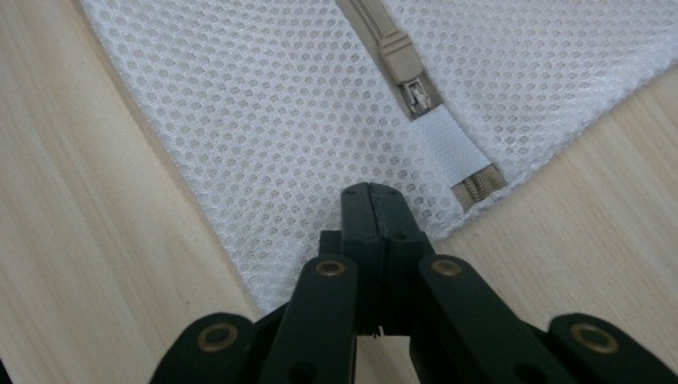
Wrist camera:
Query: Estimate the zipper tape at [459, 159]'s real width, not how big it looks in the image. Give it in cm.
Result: 1.4 cm
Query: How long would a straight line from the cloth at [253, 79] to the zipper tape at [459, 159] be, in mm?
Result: 74 mm
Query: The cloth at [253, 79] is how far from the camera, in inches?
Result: 4.7 in
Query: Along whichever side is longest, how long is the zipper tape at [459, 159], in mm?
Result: 25 mm
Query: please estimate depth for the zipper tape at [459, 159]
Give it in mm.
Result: 113 mm
